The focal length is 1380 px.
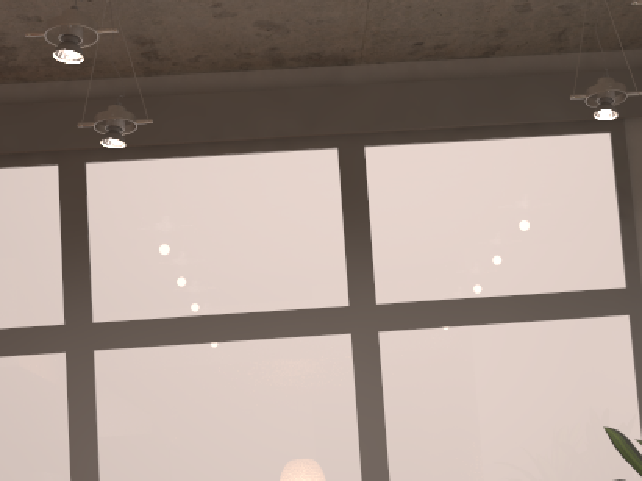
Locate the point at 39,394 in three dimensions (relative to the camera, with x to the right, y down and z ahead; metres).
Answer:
(-1.00, 0.55, 4.91)

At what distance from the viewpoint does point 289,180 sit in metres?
5.07

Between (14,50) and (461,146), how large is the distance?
64.1 inches

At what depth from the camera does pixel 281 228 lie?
503 centimetres

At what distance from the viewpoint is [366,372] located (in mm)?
4928

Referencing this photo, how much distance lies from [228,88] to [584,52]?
1.34m

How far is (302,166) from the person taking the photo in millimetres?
5078

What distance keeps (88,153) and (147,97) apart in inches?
11.7

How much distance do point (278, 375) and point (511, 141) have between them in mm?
1223

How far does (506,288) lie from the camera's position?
5002mm

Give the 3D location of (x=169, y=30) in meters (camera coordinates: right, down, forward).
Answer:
(-0.51, -0.70, 4.68)

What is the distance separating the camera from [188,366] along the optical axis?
16.2 feet

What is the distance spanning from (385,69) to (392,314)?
0.93 m

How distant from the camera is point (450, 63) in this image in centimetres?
517

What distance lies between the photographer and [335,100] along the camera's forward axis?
5.08 metres

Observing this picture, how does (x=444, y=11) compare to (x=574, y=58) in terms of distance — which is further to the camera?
(x=574, y=58)

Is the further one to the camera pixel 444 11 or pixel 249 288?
pixel 249 288

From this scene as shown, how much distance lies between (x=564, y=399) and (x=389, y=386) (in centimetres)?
63

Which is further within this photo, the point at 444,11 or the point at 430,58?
the point at 430,58

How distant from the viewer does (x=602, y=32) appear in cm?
497

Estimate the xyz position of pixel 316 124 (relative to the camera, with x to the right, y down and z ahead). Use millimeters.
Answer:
(-16, -424, 5064)
